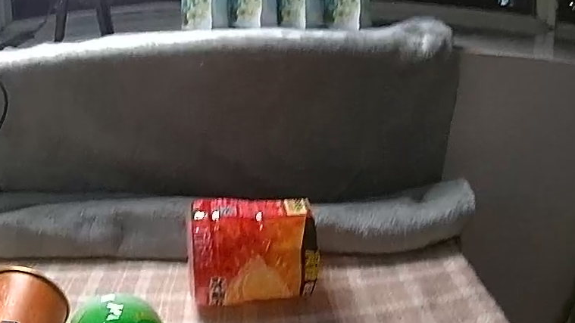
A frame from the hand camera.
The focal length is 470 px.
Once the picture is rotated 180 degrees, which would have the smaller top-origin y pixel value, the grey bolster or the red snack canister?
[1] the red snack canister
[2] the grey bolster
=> 1
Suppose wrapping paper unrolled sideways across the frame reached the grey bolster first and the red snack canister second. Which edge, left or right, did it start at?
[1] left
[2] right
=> 1
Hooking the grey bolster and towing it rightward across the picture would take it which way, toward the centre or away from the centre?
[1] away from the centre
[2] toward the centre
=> 2
